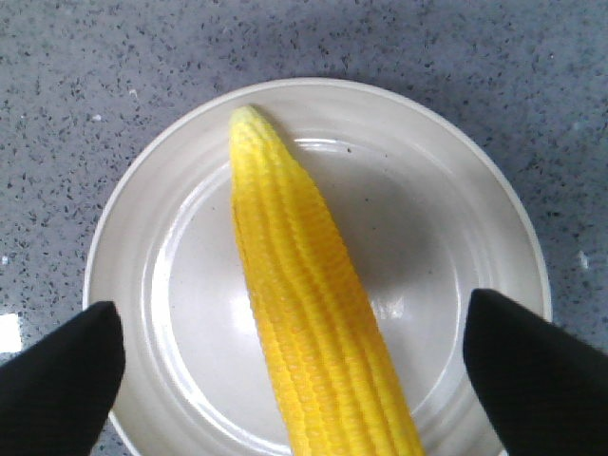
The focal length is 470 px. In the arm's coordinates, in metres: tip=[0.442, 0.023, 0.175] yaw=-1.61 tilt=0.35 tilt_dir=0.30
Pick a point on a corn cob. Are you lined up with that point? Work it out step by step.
Corn cob: pixel (338, 393)
Going straight down, the gripper lands at: (307, 285)
Error right in the picture ≈ 0.011 m
Error up in the picture ≈ -0.037 m
Picture right, in the arm's axes = (cos(yaw), sin(yaw)) = (cos(-1.61), sin(-1.61)) = (-0.039, -0.999)
Picture up, in the arm's axes = (-sin(yaw), cos(yaw)) = (0.999, -0.039)
Move = error right × picture right + error up × picture up = 0.011 × (-0.039, -0.999) + (-0.037) × (0.999, -0.039) = (-0.037, -0.010) m
Goal = tip + move = (0.442, 0.023) + (-0.037, -0.010) = (0.405, 0.013) m
Distance to move = √((-0.037)² + (-0.010)²) = 0.038 m
Lined up (within 0.02 m)? 0.038 ≥ 0.02, so no
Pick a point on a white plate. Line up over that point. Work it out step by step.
White plate: pixel (435, 227)
Going straight down, the gripper lands at: (307, 285)
Error right in the picture ≈ 0.053 m
Error up in the picture ≈ 0.018 m
Picture right, in the arm's axes = (cos(yaw), sin(yaw)) = (cos(-1.61), sin(-1.61)) = (-0.039, -0.999)
Picture up, in the arm's axes = (-sin(yaw), cos(yaw)) = (0.999, -0.039)
Move = error right × picture right + error up × picture up = 0.053 × (-0.039, -0.999) + 0.018 × (0.999, -0.039) = (0.016, -0.054) m
Goal = tip + move = (0.442, 0.023) + (0.016, -0.054) = (0.458, -0.031) m
Distance to move = √(0.016² + (-0.054)²) = 0.056 m
Lined up before the move (within 0.02 m)? 0.056 ≥ 0.02, so no
